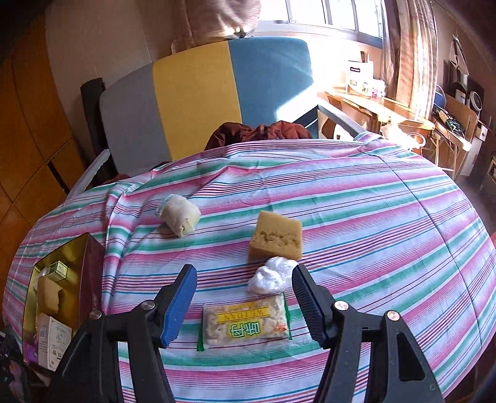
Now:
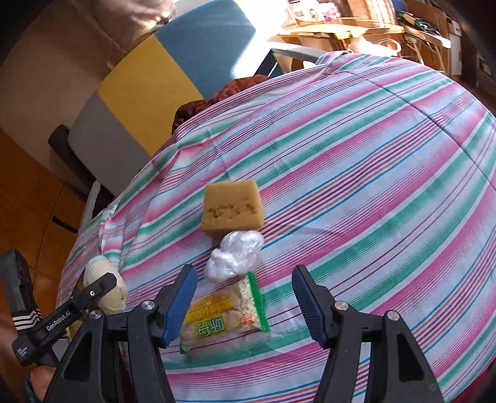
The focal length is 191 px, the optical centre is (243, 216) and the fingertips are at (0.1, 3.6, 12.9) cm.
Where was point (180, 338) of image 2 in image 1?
[203, 336]
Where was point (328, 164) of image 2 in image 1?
[352, 228]
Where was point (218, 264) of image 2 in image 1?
[267, 278]
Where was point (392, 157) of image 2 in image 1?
[396, 237]
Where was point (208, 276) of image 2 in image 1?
[256, 286]
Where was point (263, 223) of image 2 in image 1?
[300, 257]
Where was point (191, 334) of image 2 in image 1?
[221, 334]
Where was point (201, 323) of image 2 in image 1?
[235, 325]
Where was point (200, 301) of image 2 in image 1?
[236, 306]
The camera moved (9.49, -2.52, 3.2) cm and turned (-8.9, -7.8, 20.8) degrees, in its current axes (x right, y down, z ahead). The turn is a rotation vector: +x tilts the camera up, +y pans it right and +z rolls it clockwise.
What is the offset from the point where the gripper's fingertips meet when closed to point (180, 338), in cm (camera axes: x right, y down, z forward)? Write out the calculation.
In image 1: (203, 336)
Lens distortion: too large to triangulate
Estimated depth ≈ 16.8 cm
Right of the camera ≈ -6.8 cm
Down from the camera ≈ 13.2 cm
From the fingertips = (right, down, depth) - fingertips = (-6.8, 13.2, 16.8) - (0.1, 3.6, 12.9) = (-6.9, 9.6, 3.9) cm
If I closed now, would that point be between the fingertips? no
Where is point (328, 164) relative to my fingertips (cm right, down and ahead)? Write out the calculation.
In image 1: (352, 228)
Lens distortion: too large to triangulate
Estimated depth ≈ 20.9 cm
Right of the camera ≈ 10.2 cm
Down from the camera ≈ -6.4 cm
From the fingertips = (right, down, depth) - fingertips = (10.2, -6.4, 20.9) - (0.1, 3.6, 12.9) = (10.1, -10.0, 8.0) cm
If I closed now, would that point be between the fingertips? no
